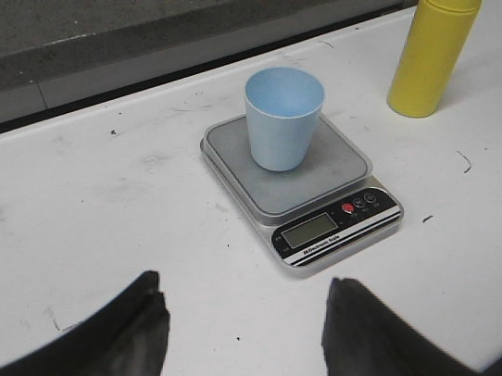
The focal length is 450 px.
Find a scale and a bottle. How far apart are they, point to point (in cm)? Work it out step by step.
Scale: pixel (316, 212), depth: about 45.6 cm
Bottle: pixel (442, 22), depth: about 48.9 cm
Offset in the image plane: about 24.5 cm
Depth offset = 48.9 - 45.6 = 3.3 cm
Distance = sqrt(offset in the image plane^2 + depth offset^2) = sqrt(24.5^2 + 3.3^2) = 24.7 cm
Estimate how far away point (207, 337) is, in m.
0.392
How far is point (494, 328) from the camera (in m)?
0.407
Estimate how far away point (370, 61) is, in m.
0.674
